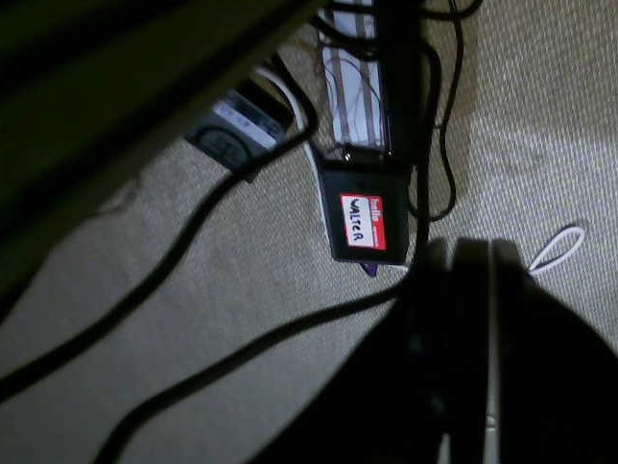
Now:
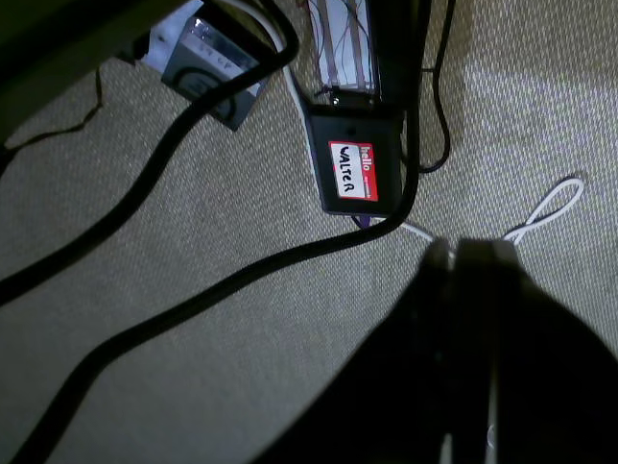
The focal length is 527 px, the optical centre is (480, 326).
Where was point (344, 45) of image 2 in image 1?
[357, 106]
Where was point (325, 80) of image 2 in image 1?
[338, 137]
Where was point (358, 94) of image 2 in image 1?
[369, 150]
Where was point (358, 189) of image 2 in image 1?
[367, 238]
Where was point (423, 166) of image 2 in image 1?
[430, 215]
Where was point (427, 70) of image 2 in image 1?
[435, 127]
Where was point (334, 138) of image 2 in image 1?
[345, 191]
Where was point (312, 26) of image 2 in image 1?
[327, 90]
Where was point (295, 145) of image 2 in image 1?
[307, 195]
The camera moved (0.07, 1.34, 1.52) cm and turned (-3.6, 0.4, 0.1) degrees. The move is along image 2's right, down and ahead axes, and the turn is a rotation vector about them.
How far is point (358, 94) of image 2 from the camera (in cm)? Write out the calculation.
Match in image 1: (369, 150)
Lens distortion: small
Without the rotation = (369, 150) rotated by (3.6, -0.4, -0.1) degrees = (362, 112)
Disparity in y = 112 - 94 = 18 px
Pixels from centre = 112 - 326 = -214 px
Depth = (focal length * move down - pixels from centre * move ahead) / disparity = (527 * 1.34 - (-214) * 1.52) / 18 = (706.18 - (-325.28)) / 18 = 1031.46 / 18 = 57.3 cm
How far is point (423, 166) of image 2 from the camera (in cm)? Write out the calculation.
Match in image 1: (430, 215)
Lens distortion: small
Without the rotation = (430, 215) rotated by (3.6, -0.4, -0.1) degrees = (425, 180)
Disparity in y = 180 - 166 = 14 px
Pixels from centre = 180 - 326 = -146 px
Depth = (focal length * move down - pixels from centre * move ahead) / disparity = (527 * 1.34 - (-146) * 1.52) / 14 = (706.18 - (-221.92)) / 14 = 928.1 / 14 = 66.3 cm
